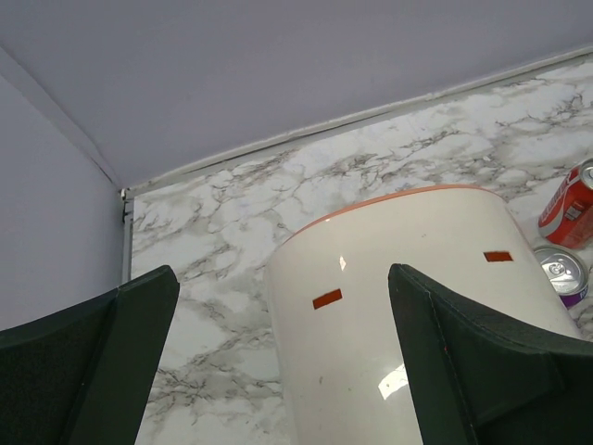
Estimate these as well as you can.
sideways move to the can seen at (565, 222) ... Right: 0.325 m
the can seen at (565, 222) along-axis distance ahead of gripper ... 0.195 m
